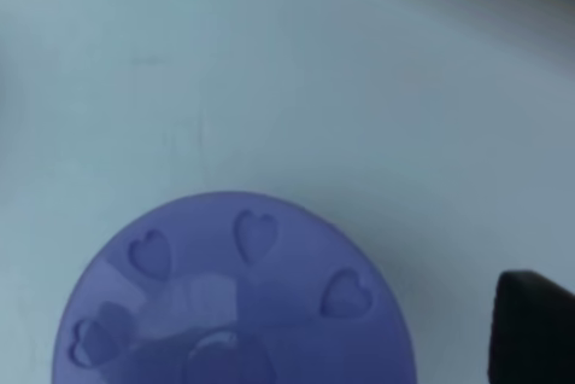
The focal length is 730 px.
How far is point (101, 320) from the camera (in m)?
0.160
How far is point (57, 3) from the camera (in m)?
0.233
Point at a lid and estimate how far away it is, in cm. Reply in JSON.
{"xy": [232, 314], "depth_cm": 15.6}
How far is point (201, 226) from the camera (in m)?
0.162
